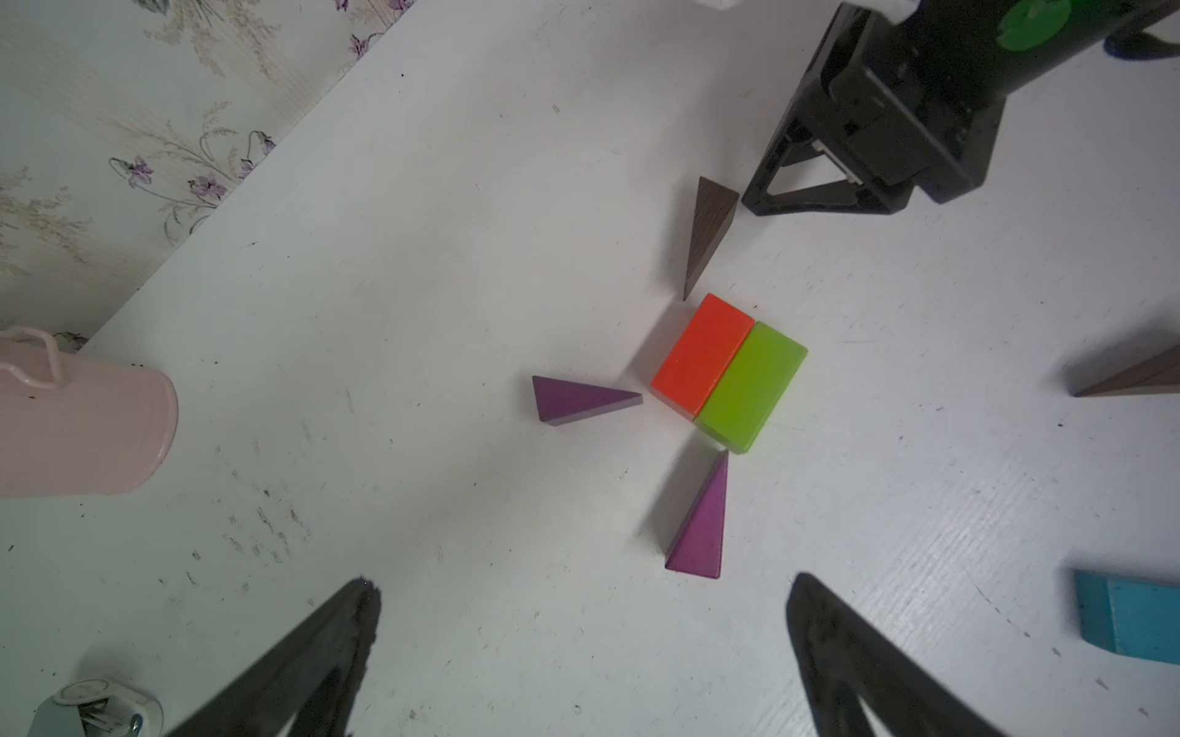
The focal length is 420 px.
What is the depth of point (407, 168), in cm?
32.7
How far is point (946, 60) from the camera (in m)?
0.14
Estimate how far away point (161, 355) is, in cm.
33.1
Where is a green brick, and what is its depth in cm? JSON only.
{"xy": [768, 359], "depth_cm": 21.6}
